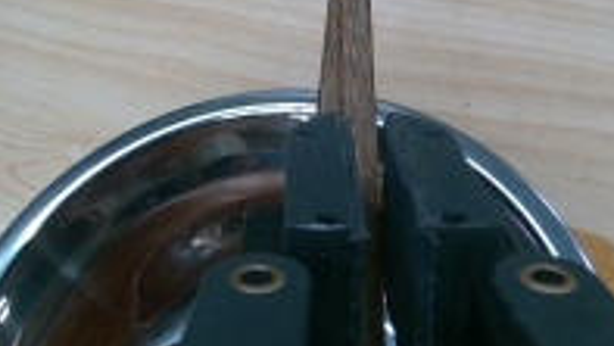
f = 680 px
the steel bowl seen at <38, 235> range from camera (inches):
6.1
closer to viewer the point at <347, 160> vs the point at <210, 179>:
point at <347, 160>
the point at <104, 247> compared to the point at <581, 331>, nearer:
point at <581, 331>
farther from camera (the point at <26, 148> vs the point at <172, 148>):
point at <26, 148>
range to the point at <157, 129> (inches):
6.6
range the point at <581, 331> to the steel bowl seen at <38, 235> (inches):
5.0
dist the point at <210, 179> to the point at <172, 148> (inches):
0.5
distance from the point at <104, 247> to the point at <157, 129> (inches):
1.2
